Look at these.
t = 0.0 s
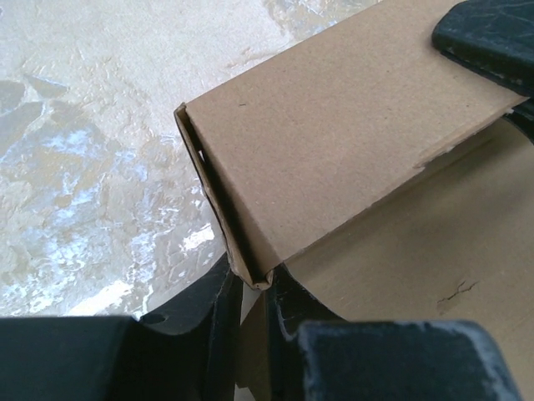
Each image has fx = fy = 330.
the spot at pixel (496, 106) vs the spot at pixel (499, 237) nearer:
spot at pixel (496, 106)
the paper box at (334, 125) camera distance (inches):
3.3
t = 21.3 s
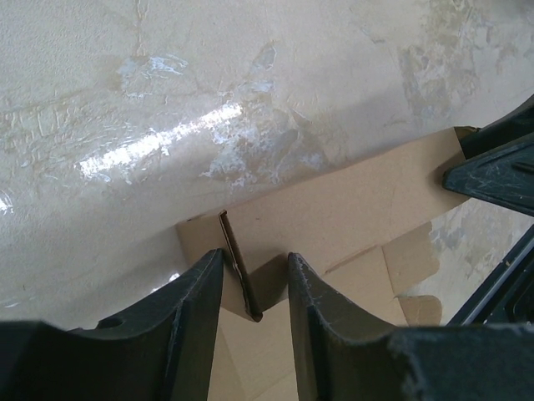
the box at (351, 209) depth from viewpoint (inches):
6.7
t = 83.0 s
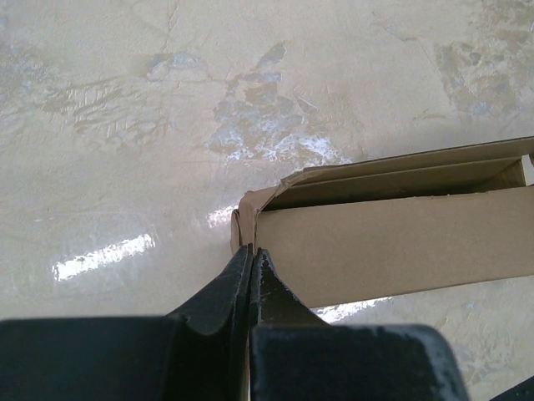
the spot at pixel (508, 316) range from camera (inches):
10.6
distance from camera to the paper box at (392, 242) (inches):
6.7
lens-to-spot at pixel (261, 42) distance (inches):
11.1
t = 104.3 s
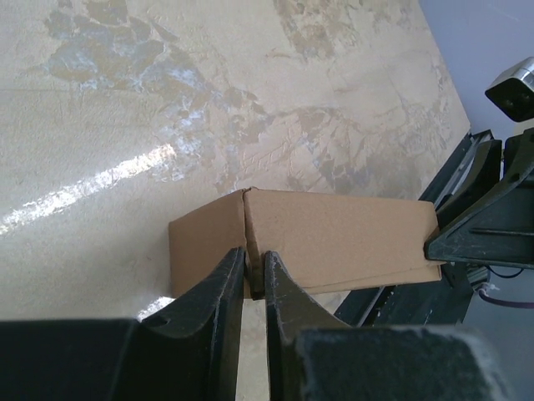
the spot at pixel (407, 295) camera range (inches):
14.5
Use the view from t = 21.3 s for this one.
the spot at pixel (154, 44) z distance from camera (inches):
8.2
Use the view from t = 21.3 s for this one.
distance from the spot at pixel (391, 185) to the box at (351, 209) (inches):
1.3
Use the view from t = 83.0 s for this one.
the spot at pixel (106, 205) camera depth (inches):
9.5
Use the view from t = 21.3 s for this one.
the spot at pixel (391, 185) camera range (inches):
7.3
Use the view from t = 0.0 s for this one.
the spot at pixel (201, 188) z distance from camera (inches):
6.7
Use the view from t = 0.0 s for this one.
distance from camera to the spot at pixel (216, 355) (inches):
3.0
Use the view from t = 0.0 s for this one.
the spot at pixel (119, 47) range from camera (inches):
7.3
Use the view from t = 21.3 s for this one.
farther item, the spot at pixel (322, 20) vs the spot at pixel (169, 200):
spot at pixel (322, 20)
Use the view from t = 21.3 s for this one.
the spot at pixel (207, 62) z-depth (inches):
8.9
